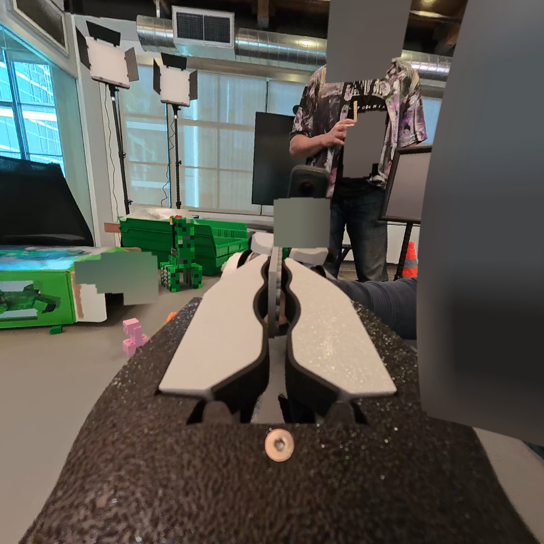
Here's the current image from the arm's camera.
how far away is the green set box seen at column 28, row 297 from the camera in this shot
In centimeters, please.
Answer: 31.3
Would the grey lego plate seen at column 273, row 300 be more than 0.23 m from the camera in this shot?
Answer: no
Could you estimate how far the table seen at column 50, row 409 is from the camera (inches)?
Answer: 7.9
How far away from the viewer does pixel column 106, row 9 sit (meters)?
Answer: 3.150
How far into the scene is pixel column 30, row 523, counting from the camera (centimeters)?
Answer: 12.9
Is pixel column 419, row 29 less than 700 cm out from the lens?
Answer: yes
